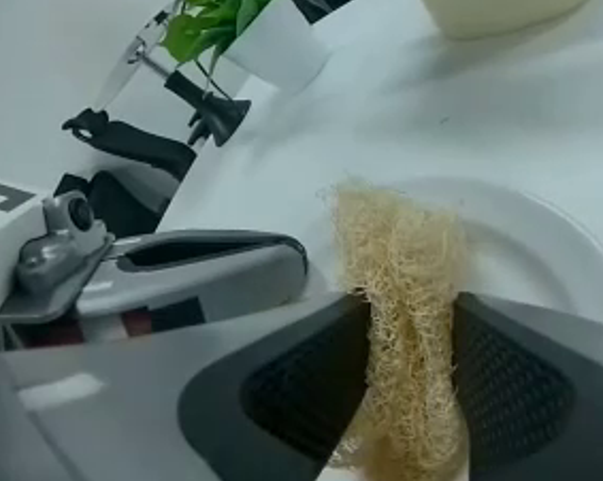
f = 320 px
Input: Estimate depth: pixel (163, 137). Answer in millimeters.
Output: 1659 millimetres
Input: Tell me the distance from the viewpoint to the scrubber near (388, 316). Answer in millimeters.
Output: 106 millimetres
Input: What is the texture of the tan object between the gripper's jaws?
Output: It has a rough, fibrous texture made of tangled strands.
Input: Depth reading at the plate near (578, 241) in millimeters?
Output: 83 millimetres
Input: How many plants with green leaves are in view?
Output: There is one plant with green leaves.
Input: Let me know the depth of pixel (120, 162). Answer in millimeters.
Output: 1774 millimetres
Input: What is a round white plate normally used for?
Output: It is normally used for holding or serving food.
